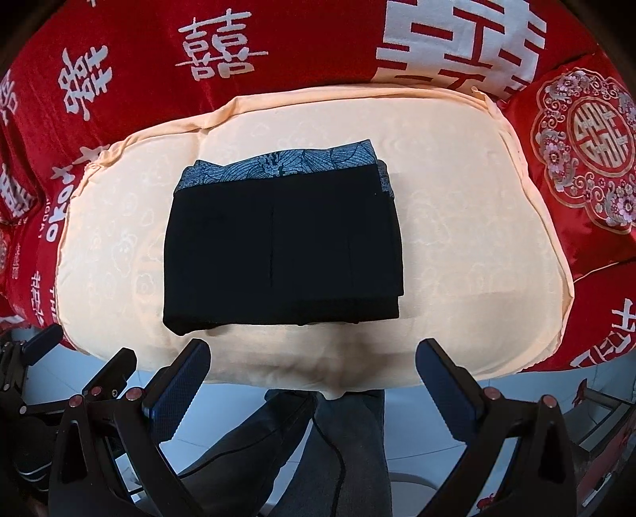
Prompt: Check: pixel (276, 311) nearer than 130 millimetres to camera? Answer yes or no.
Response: no

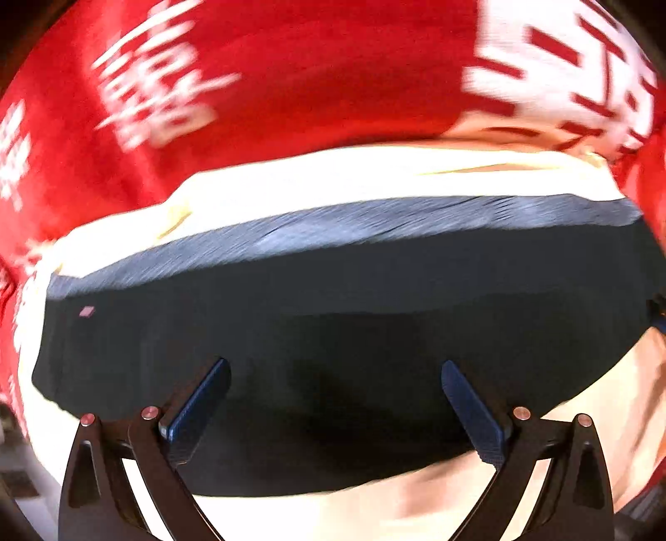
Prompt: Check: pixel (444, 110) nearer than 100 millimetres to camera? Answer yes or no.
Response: no

